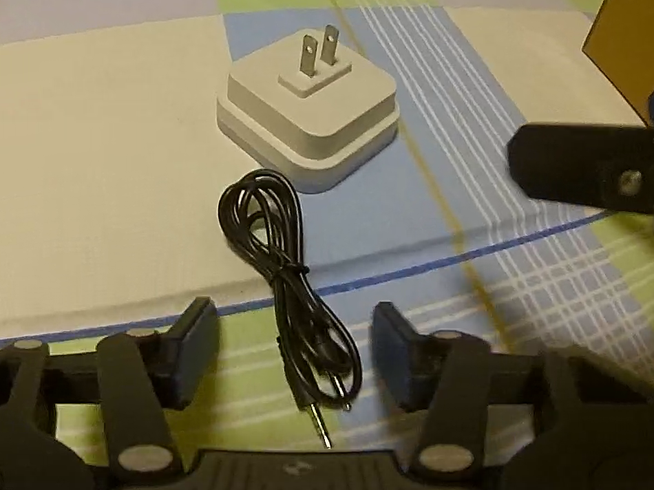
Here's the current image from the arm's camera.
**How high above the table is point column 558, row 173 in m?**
0.084 m

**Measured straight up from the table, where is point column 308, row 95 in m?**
0.028 m

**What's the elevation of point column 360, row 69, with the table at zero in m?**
0.028 m

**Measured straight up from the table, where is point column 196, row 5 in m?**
0.000 m

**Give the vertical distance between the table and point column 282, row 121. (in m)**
0.024 m

